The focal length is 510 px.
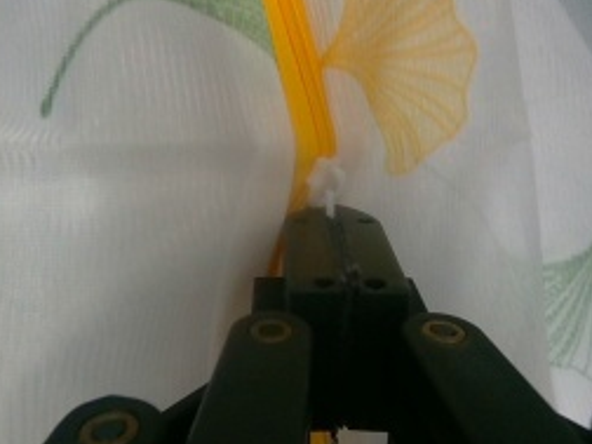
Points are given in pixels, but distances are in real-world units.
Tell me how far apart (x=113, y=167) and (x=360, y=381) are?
2.47 inches

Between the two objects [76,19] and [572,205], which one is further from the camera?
[572,205]

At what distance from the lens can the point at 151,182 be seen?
0.105 m

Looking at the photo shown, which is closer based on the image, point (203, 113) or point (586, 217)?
point (203, 113)

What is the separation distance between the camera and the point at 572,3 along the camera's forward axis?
5.95 inches

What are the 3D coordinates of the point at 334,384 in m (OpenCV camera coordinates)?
(0.006, 0.025, 0.079)

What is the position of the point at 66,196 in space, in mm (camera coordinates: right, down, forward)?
(-45, -5, 98)

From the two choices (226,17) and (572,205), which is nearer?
(226,17)

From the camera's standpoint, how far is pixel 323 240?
93mm

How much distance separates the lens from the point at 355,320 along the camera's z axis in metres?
0.078

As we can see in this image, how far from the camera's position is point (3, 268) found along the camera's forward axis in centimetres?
9.4

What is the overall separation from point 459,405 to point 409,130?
78 mm

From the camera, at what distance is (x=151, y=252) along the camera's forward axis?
0.351 feet

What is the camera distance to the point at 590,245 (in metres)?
0.136

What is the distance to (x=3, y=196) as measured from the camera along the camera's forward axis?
3.71 inches

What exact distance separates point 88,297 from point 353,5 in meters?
0.086

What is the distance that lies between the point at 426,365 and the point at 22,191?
3.12 inches

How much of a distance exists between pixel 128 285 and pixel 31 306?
1.9cm

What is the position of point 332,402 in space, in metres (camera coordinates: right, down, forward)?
(0.006, 0.028, 0.080)

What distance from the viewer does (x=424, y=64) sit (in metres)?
0.121
